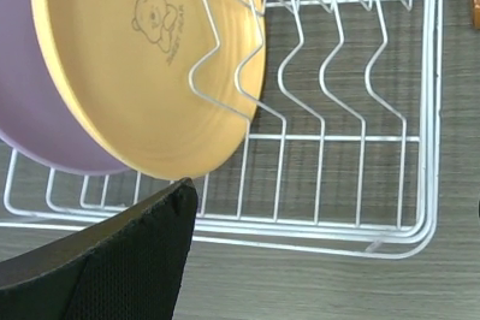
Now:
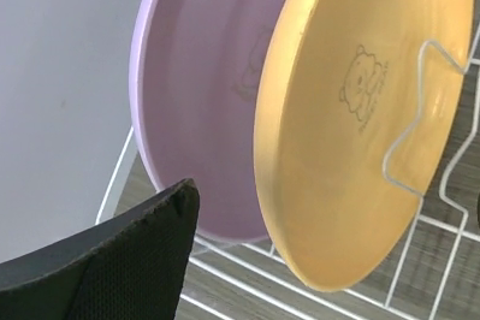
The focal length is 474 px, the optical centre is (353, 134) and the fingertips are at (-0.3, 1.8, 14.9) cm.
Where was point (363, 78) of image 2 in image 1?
[157, 15]
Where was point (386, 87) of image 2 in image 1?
[186, 26]
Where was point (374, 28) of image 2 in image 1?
out of view
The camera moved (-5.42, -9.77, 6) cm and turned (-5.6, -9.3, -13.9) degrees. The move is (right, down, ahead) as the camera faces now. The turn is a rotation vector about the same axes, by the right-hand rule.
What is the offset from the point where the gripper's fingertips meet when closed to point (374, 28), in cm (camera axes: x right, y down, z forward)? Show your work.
Same point in image 1: out of view, so can't triangulate
Estimated depth ≈ 23.1 cm
Right of the camera = (x - centre x) * depth / focal length = (374 - 353) * 23.1 / 474 = 1.0 cm
Down from the camera = (y - centre y) * depth / focal length = (28 - 134) * 23.1 / 474 = -5.2 cm
Offset = (right, down, depth) - fingertips = (1.0, -5.2, 23.1) - (-0.3, 1.8, 14.9) = (1.3, -7.0, 8.2) cm
Between the fingers? no
